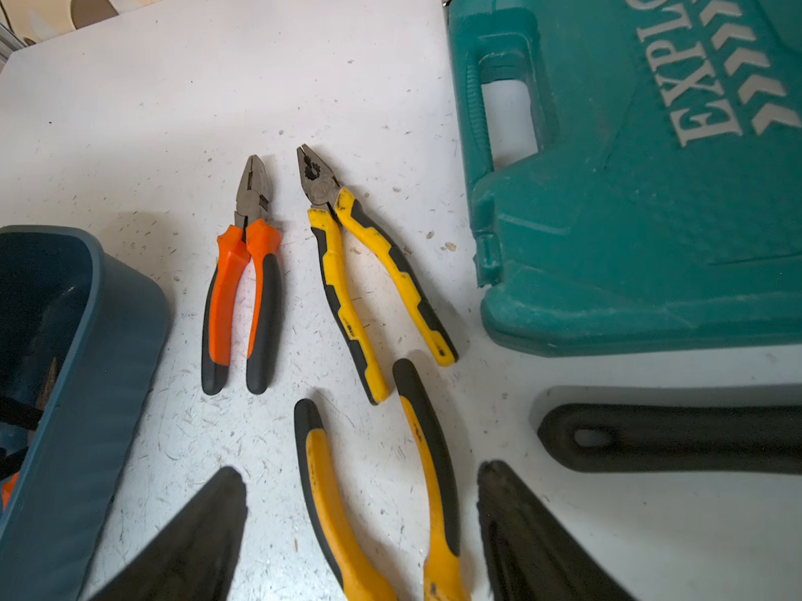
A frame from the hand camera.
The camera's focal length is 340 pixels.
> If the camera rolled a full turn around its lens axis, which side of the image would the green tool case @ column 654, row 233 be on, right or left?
right
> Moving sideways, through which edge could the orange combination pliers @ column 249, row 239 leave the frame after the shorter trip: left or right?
left
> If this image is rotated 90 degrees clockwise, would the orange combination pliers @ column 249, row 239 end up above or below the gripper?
above
